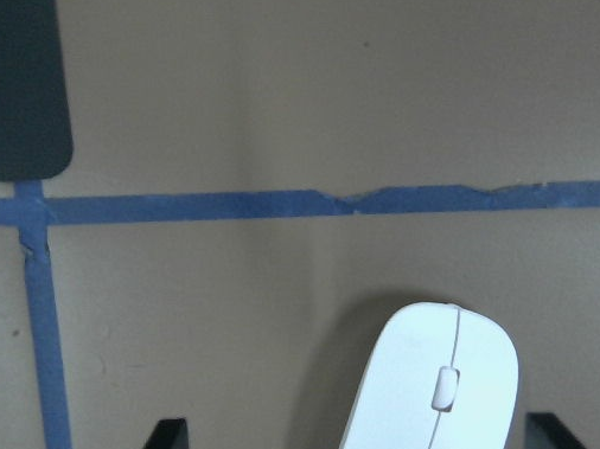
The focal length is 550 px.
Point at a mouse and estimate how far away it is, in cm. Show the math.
Position in the image: (421, 448)
Endpoints: (356, 398), (503, 447)
Apparent size = sqrt((503 - 356)^2 + (447 - 398)^2) = 155 px
Actual size: about 5.7 cm
Depth = focal length * actual size / apparent size = 550 * 5.7 / 155 = 20.2 cm
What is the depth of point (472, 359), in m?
0.20
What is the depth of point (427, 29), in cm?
19.0
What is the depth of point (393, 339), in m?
0.19
